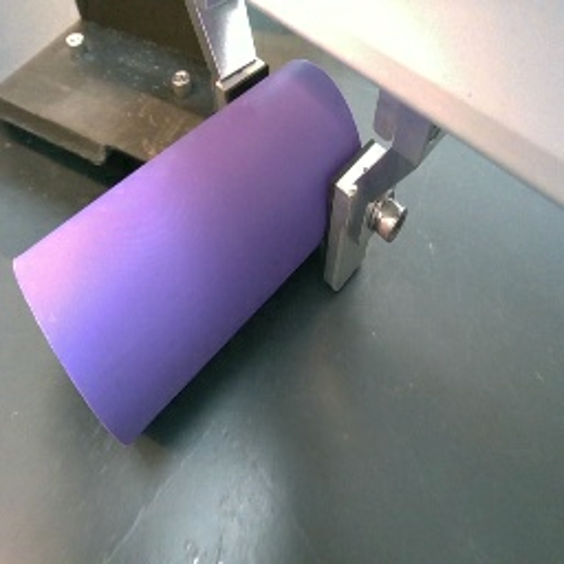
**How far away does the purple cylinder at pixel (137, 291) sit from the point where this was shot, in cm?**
8.8cm

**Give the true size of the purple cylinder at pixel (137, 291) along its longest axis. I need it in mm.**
105mm

